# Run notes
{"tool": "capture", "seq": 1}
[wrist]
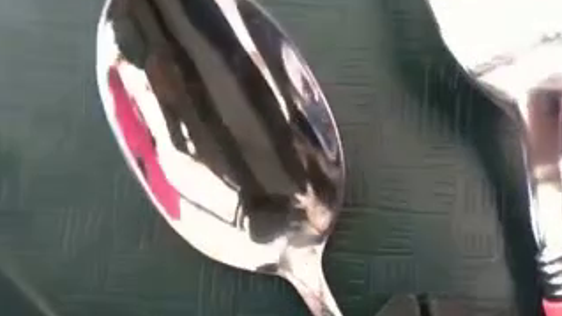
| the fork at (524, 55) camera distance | 9.6 centimetres. |
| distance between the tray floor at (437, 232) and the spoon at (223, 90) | 4.5 centimetres. |
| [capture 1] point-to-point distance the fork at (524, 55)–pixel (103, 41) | 7.3 centimetres. |
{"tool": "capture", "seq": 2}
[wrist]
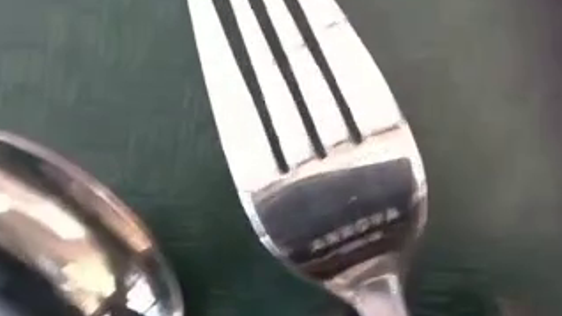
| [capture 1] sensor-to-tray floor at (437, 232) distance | 10.2 centimetres. |
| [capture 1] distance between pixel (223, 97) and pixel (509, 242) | 5.8 centimetres. |
